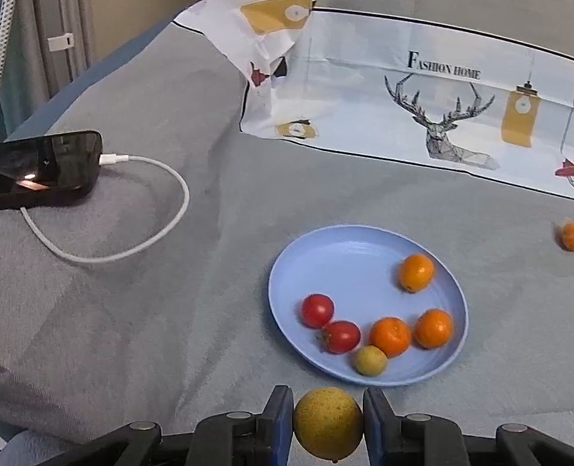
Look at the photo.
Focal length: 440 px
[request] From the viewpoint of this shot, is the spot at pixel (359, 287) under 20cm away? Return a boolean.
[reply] false
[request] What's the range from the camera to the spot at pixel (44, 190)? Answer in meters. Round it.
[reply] 0.27m
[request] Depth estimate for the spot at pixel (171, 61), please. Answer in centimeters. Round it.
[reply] 47cm
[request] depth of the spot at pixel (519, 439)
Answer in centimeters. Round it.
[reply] 8cm
